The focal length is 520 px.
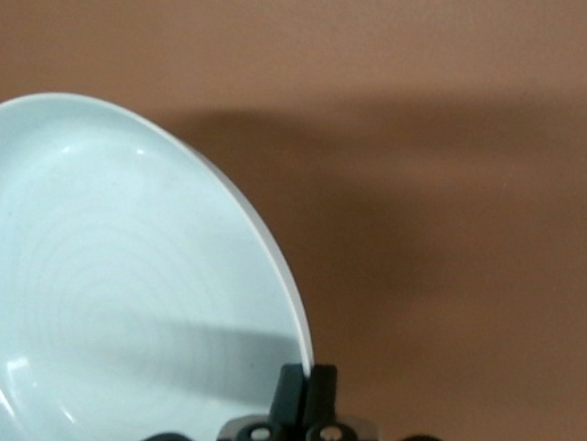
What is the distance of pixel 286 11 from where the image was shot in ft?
0.886

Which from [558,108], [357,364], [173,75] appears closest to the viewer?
[558,108]

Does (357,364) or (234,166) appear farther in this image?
(357,364)

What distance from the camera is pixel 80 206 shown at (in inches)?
7.79

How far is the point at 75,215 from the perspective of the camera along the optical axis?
20.0cm

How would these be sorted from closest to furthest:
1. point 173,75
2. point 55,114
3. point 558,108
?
1. point 55,114
2. point 558,108
3. point 173,75

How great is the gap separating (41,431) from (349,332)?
17.6 centimetres

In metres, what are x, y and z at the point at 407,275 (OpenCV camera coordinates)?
(0.069, 0.033, 0.308)

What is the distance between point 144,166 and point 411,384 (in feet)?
0.774

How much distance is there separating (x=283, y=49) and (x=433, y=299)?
0.171m

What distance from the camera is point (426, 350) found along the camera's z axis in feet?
1.059

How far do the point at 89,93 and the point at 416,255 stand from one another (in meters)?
0.214

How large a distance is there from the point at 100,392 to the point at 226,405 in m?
0.060

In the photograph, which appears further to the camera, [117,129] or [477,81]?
[477,81]

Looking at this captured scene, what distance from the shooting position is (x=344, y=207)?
0.988 feet

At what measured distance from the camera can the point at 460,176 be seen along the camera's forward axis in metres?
0.280

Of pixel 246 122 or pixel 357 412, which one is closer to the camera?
pixel 246 122

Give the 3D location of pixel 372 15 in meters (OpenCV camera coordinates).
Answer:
(0.041, -0.107, 0.261)

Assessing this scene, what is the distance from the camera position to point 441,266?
0.989 ft

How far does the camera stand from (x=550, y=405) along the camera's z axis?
31.9 cm

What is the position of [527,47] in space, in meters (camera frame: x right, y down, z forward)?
(0.120, -0.089, 0.250)

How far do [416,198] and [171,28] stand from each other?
0.165 meters

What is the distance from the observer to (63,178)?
198mm
